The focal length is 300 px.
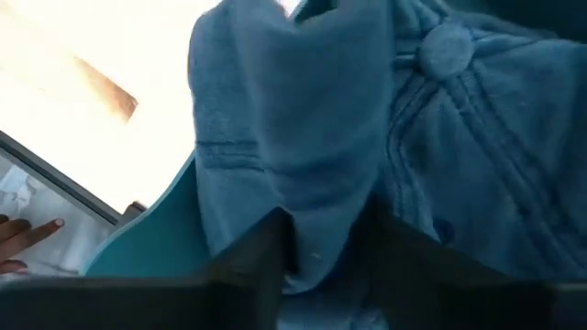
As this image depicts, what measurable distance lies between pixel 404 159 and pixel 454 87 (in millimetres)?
32

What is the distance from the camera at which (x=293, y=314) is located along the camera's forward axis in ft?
0.353

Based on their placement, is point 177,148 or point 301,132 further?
point 177,148

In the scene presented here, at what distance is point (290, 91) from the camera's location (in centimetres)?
9.4

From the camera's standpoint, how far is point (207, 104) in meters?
0.117

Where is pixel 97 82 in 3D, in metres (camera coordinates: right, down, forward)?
(-0.152, -0.064, 0.225)

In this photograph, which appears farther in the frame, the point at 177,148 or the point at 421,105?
the point at 177,148

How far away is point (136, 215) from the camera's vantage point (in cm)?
24.7

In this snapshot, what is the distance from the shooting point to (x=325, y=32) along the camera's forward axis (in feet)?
0.290

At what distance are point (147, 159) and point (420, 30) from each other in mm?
215

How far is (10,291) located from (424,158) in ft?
0.376

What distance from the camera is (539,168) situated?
0.109 m

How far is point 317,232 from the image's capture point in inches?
3.78

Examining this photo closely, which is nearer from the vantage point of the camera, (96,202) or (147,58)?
(147,58)

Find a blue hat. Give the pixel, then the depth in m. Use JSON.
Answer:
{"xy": [303, 137], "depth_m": 0.096}

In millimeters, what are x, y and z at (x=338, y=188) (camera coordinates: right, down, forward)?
(14, 8, 97)

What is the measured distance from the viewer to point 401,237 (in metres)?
0.076

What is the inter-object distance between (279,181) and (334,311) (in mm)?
51
